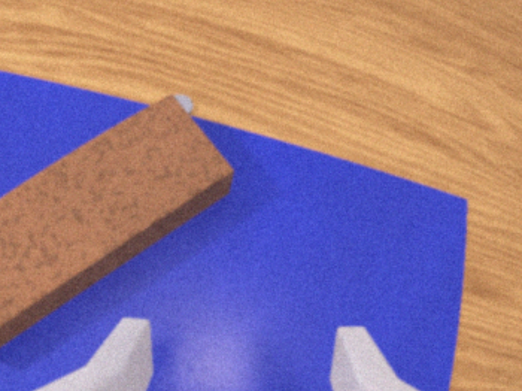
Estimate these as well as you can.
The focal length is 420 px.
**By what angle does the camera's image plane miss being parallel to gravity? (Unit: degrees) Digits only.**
66

